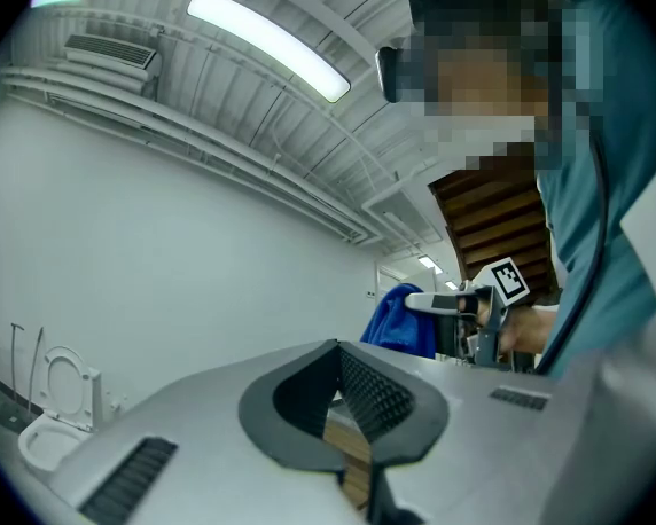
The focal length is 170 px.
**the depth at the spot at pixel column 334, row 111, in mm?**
about 1200 millimetres

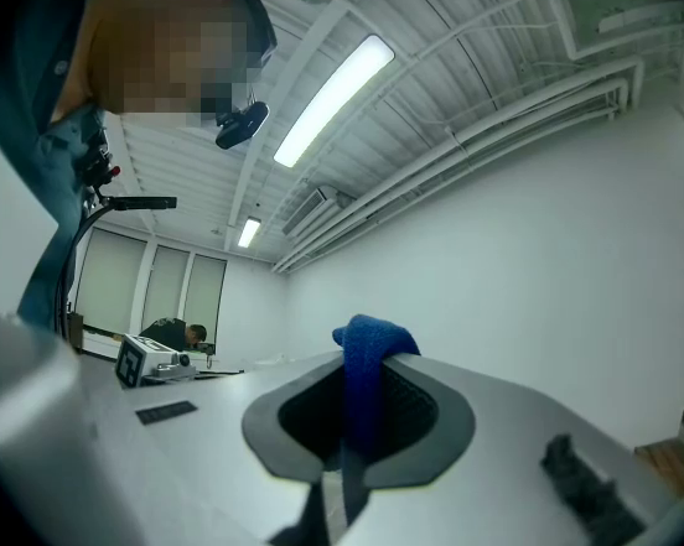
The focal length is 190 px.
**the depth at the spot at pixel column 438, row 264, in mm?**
about 1537 millimetres

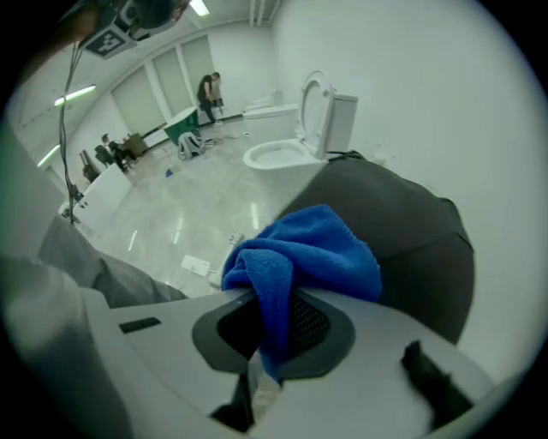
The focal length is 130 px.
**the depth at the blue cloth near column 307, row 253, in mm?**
about 96 millimetres

